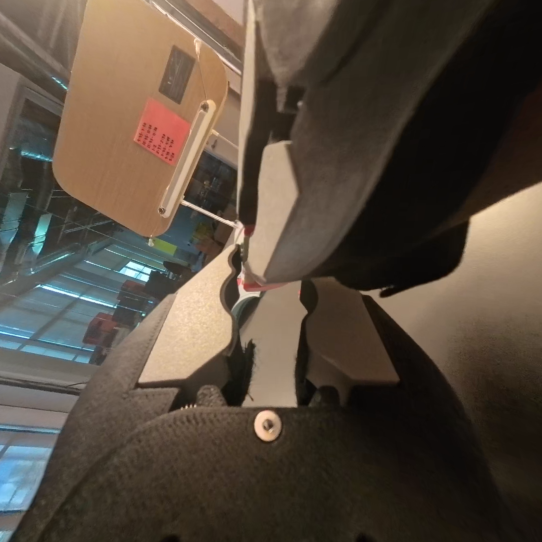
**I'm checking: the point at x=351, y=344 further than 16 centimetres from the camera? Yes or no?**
no

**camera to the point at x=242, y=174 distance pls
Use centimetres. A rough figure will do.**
Maybe 10 centimetres.

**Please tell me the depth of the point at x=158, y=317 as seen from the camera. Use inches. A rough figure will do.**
That's 3 inches.

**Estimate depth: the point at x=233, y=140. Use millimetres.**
3699 millimetres.

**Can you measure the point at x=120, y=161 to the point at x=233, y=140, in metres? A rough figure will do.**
Roughly 3.82 metres.

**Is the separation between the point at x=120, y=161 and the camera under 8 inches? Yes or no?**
no

